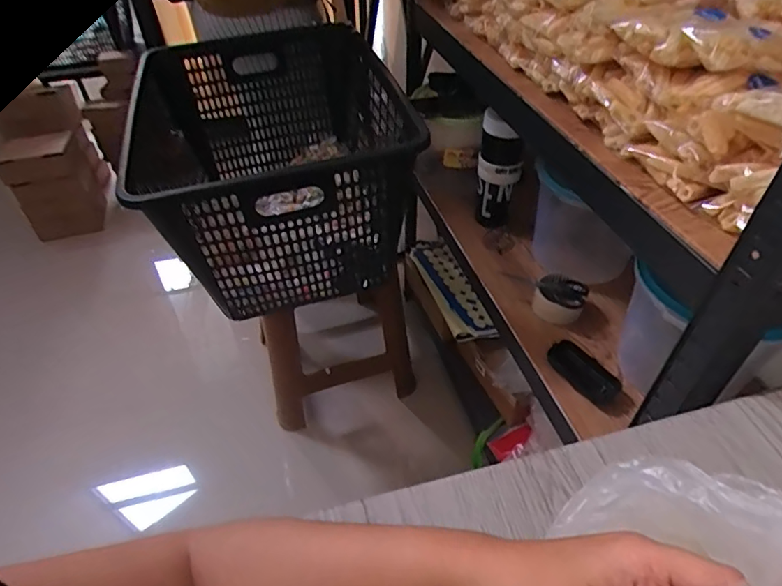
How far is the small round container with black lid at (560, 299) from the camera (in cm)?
85.1
